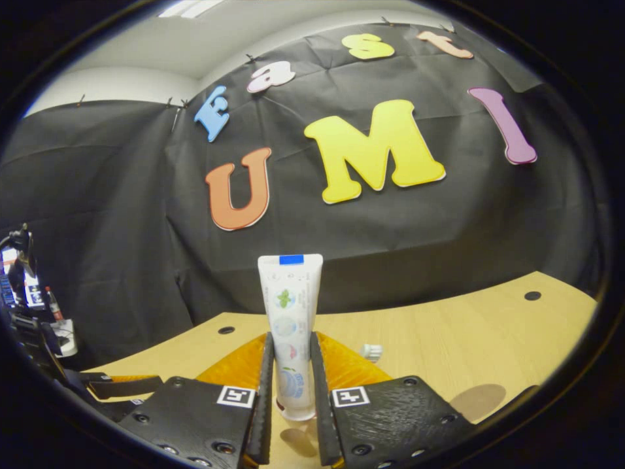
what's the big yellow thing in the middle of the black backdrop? it's a cutout of the letter m.
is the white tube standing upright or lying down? upright
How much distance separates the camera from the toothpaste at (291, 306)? 4.6 inches
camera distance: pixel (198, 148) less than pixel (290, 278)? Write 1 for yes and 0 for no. 0
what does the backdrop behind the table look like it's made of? it looks like black fabric.
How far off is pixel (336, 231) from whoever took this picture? 23.0 inches
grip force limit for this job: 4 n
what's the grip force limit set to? the grip force limit is 4 n.
